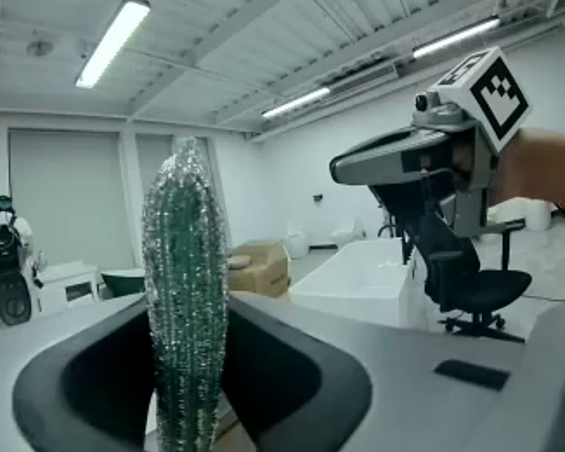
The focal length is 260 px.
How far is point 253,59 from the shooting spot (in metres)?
2.843

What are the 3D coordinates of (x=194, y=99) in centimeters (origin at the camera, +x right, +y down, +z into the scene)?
(-126.1, -194.1, 353.2)

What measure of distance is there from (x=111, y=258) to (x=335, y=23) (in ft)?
13.577

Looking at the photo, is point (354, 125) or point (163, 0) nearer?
point (163, 0)

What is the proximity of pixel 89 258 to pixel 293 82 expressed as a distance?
12.601 ft

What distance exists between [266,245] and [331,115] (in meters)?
3.031

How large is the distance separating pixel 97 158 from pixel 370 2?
3.976m

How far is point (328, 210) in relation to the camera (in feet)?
17.728

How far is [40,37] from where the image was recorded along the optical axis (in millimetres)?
934

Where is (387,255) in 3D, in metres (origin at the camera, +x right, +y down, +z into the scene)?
(1.079, 0.318, 2.857)

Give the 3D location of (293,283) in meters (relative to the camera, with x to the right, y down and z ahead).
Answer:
(0.170, 0.800, 3.872)

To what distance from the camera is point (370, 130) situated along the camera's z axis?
185.83 inches

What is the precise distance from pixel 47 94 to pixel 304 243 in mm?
4926

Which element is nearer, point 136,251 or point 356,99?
point 136,251

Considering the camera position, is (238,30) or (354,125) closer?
(238,30)

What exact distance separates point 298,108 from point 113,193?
3754mm

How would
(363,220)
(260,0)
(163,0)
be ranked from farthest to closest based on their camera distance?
(363,220) → (260,0) → (163,0)

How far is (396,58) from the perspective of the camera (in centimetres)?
361.8

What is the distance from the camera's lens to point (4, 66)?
118.4 cm

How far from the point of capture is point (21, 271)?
1.525m

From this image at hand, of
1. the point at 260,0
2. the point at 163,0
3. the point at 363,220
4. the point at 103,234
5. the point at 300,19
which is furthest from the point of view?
the point at 363,220

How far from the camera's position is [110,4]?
120.1cm

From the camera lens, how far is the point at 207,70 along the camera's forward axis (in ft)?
8.066
